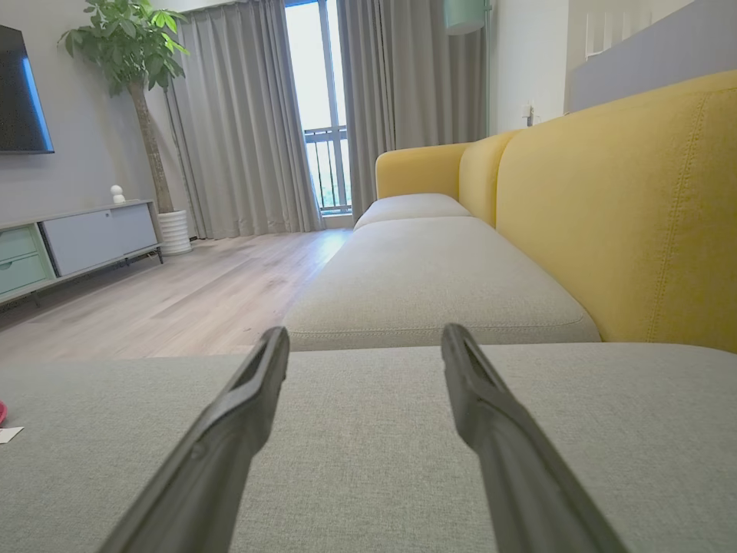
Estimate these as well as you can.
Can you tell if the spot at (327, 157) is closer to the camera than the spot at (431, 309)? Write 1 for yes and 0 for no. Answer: 0
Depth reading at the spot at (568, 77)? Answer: Around 1.60 m.
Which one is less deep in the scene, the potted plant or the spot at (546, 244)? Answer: The spot at (546, 244), by the look of it.
